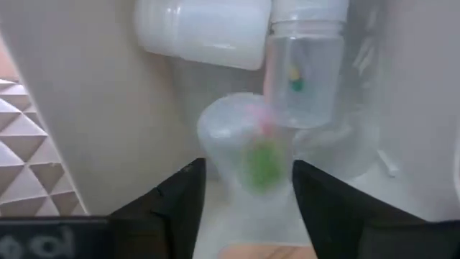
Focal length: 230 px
Should the TCP slide left or right to align with the bottle at <305, 43>?
A: right B: left
A
In its own camera frame, must the tool tip rise or drop to point straight at the bottle at <305, 43>?
A: down B: up
B
